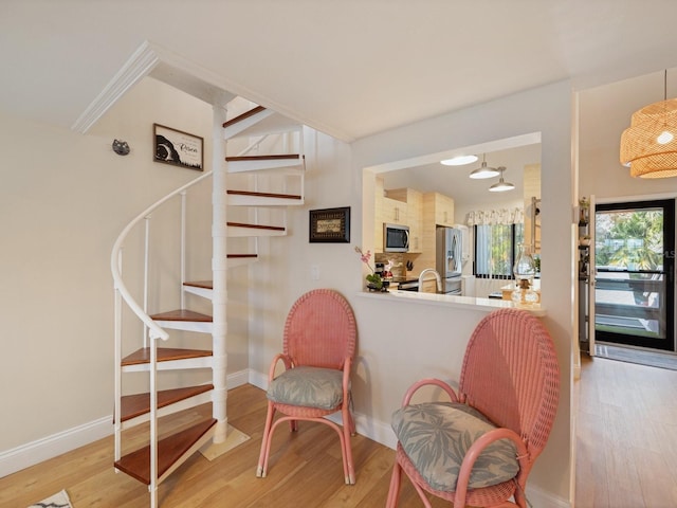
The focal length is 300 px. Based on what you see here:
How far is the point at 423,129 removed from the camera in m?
2.03

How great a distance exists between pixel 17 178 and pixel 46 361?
4.03 feet

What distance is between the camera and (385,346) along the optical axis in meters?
2.20

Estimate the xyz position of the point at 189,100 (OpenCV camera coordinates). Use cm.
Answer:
(-137, -142, 277)

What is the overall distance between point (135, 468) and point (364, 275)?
5.95 feet

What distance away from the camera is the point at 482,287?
5.98 meters

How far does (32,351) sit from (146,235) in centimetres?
103

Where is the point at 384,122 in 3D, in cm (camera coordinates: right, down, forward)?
(32, -90, 206)

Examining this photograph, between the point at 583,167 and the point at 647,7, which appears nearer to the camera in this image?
the point at 647,7

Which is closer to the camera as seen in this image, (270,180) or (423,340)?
(423,340)

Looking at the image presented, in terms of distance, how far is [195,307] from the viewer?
281 centimetres

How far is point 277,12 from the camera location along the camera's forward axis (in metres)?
1.09

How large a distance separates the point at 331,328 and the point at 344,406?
1.97ft

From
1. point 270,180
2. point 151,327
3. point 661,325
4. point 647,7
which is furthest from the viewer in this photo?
point 661,325

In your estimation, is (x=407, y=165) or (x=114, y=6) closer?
(x=114, y=6)

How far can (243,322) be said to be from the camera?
3.21m

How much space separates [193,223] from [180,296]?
68 cm

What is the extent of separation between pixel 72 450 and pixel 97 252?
140cm

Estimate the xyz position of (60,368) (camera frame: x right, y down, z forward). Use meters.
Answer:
(-1.95, 0.80, 2.10)

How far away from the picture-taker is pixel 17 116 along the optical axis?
1945 millimetres

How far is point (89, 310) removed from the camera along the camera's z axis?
2.22m

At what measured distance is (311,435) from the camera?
7.51 ft

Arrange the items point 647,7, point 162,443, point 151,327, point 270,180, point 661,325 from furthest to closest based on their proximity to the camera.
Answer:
point 661,325, point 270,180, point 162,443, point 151,327, point 647,7
